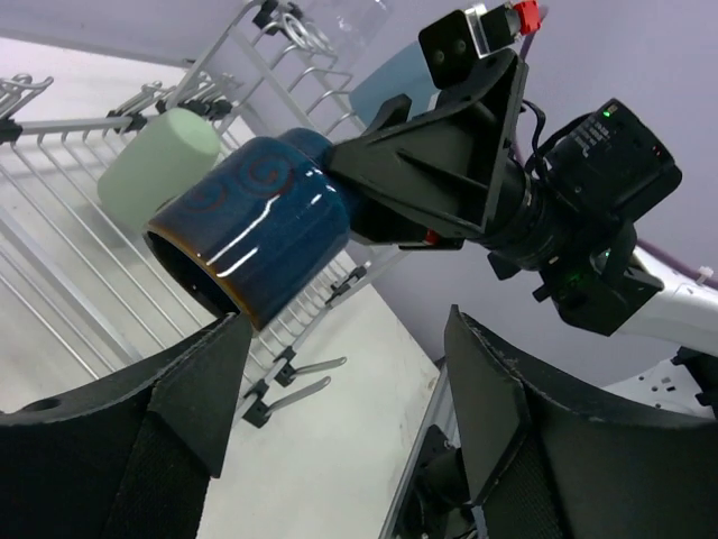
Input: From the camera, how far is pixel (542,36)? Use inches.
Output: Estimated at 25.7 inches.
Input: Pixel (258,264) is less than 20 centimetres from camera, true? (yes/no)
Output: Yes
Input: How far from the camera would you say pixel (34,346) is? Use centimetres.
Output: Approximately 33.6 centimetres.
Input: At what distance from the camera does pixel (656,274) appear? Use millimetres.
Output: The camera is 336 millimetres from pixel (656,274).
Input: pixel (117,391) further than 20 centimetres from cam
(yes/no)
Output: No
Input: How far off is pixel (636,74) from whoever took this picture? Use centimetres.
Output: Close to 63.1 centimetres.
